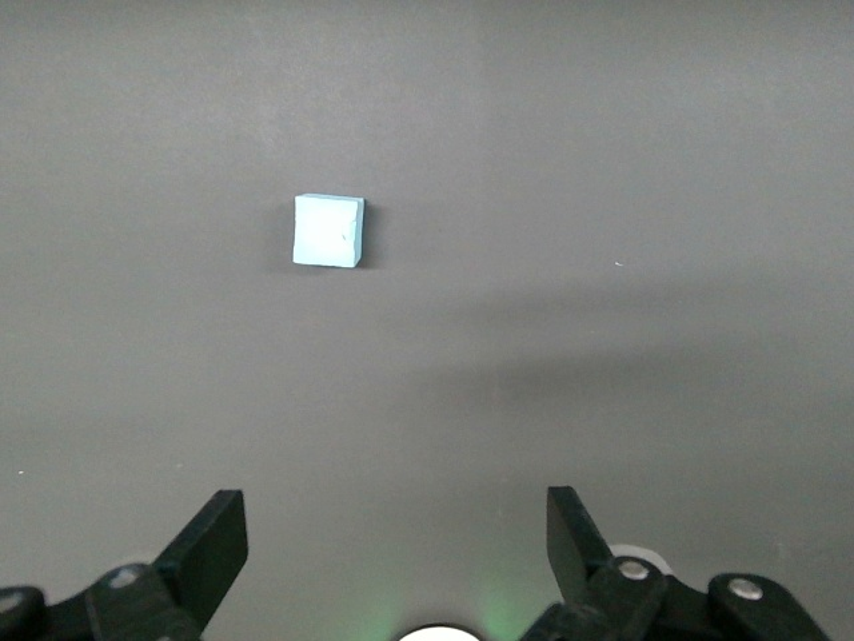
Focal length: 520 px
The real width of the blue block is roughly 6 cm.
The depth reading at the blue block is 48 cm.
